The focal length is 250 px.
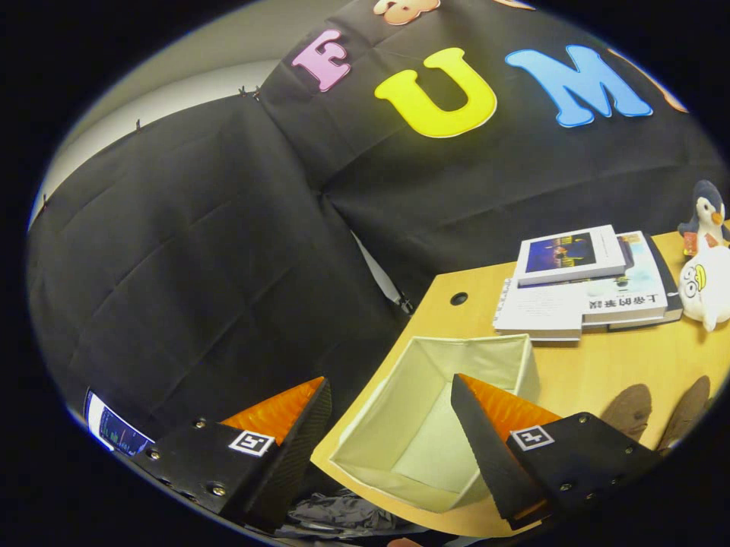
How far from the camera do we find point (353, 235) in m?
1.052

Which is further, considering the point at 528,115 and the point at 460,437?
the point at 528,115

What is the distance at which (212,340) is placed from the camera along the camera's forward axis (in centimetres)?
61.4

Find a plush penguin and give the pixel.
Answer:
[709, 257]

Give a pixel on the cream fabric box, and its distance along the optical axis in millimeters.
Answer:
[429, 425], 360 millimeters

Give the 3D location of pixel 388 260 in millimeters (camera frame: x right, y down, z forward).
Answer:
(101, -66, 1061)

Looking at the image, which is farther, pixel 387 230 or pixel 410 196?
pixel 387 230

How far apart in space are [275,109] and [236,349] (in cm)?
108.6

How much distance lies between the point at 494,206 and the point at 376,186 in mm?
419

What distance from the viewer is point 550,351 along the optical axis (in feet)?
1.105

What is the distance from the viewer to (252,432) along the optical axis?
0.067 m

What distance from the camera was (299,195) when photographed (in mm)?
874

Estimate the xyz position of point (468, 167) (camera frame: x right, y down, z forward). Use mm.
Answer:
(291, -361, 625)

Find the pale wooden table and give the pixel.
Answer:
(604,364)

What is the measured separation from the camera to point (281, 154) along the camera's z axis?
83.7 centimetres

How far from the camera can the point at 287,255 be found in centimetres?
82.9

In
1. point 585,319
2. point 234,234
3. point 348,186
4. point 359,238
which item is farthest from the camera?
point 359,238

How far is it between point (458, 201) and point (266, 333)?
77.8 cm

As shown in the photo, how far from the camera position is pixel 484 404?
9.2 centimetres

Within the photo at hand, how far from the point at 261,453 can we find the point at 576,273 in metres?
0.516
